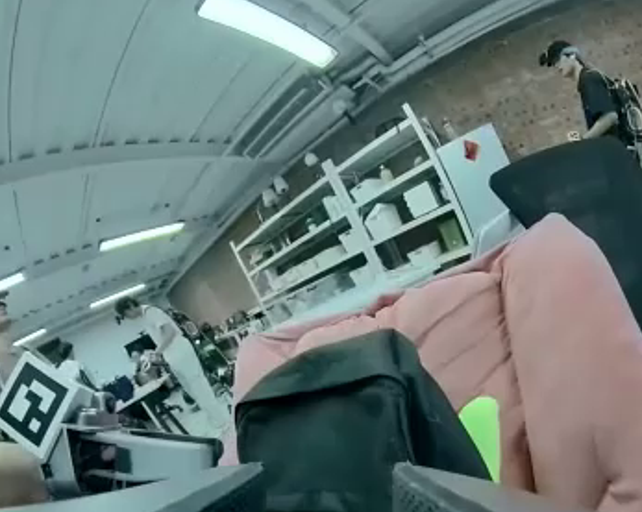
Query: Need depth of pixel (441, 283) from the camera.
A) 0.4 m
B) 0.2 m
Result: A
Query: Estimate the camera's range to pixel (409, 180).
A) 26.8 m
B) 6.0 m
C) 2.8 m
D) 12.7 m
Result: C
Query: Pixel (400, 241) — depth?
A) 3.3 m
B) 10.6 m
C) 5.9 m
D) 18.9 m
Result: A
Query: Can you tell how far pixel (548, 254) is from the camera?
A) 0.3 m
B) 0.2 m
Result: A
Query: What distance separates pixel (132, 145) from the camera?
A) 4.7 m
B) 2.6 m
Result: B
Query: How far do you reckon pixel (441, 283) is from pixel (328, 150)?
A) 7.2 m
B) 2.0 m
C) 13.7 m
D) 3.8 m
Result: D
Query: What's the depth to pixel (328, 150)?
A) 2.0 m
B) 3.9 m
Result: B
